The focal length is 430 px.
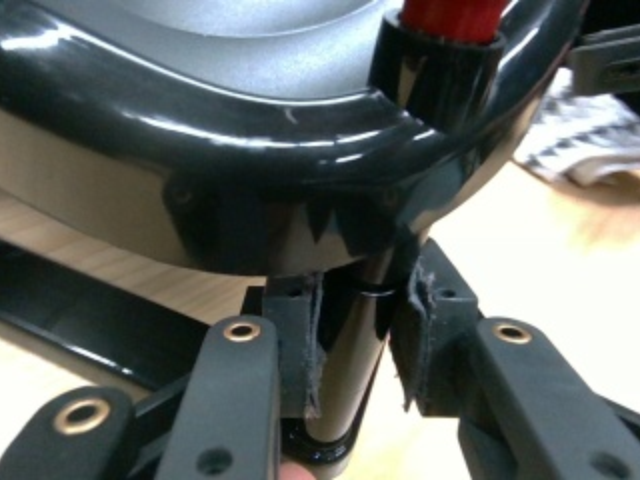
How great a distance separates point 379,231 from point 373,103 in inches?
0.72

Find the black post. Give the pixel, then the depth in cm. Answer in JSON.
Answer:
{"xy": [355, 351], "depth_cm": 9.0}

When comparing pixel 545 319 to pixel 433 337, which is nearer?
pixel 433 337

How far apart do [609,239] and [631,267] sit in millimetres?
22

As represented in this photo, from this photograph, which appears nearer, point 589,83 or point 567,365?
point 567,365

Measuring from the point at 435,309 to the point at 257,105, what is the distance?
0.147 feet

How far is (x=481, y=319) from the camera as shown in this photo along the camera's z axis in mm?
77

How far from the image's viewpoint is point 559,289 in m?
0.20

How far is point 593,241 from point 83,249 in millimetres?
251

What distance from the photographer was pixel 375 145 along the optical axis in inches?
2.33

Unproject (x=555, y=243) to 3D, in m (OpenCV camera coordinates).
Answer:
(0.122, 0.002, 0.229)

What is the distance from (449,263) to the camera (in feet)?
0.29

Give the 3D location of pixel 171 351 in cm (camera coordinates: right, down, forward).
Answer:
(-4.9, 3.7, 14.1)

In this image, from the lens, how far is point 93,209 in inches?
2.30

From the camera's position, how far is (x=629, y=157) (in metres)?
0.25

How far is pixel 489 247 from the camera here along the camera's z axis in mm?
217

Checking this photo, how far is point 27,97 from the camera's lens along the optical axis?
0.167ft
